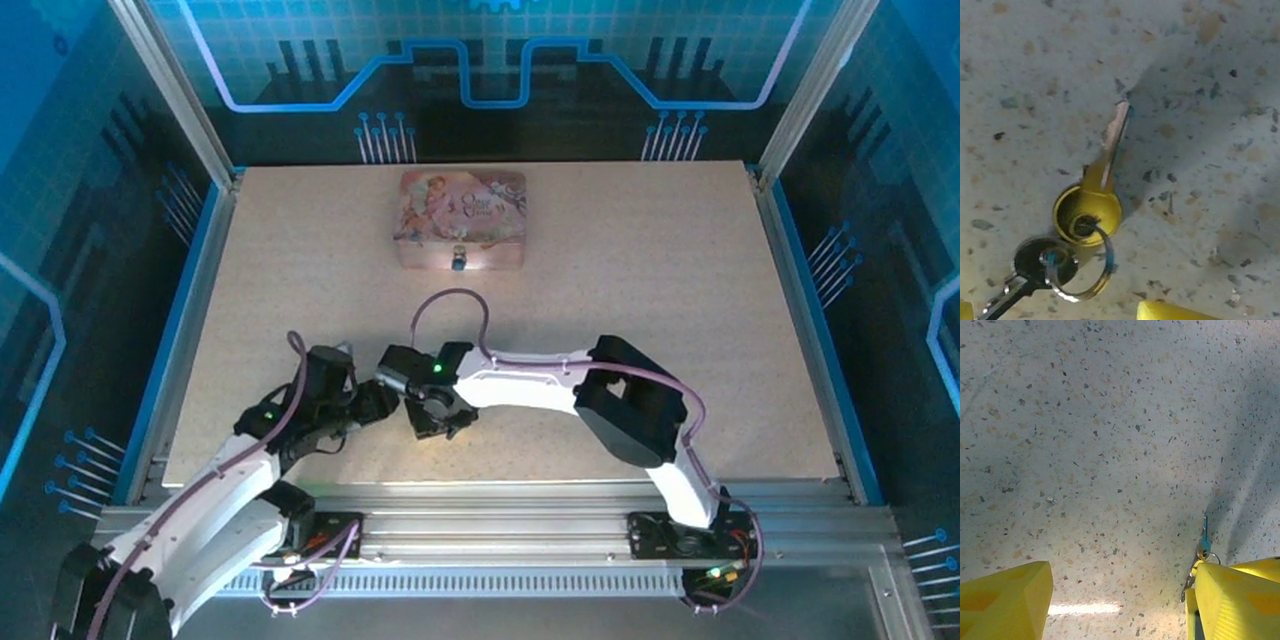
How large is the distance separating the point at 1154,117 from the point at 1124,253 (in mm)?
30

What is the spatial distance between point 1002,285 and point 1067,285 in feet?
0.048

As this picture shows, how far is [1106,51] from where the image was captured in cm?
8.4

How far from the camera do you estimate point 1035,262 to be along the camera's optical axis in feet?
0.307

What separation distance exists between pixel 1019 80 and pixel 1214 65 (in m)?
0.037

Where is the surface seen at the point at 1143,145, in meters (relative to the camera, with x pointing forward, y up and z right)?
(0.089, 0.003, 0.004)

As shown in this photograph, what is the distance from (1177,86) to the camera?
0.282ft

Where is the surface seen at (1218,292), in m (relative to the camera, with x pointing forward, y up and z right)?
(0.098, -0.028, 0.020)

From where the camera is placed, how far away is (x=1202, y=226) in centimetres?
9.4

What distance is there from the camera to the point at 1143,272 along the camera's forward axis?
9.7 cm

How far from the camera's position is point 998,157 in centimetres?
8.8

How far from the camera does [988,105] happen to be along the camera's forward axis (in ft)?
0.280

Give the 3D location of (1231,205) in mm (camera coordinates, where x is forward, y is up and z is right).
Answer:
(93, -9, 22)

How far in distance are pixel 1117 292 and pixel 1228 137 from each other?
0.132ft

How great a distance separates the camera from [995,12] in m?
0.081

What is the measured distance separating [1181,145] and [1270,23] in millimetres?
27

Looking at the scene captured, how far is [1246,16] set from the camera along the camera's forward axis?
0.083 meters
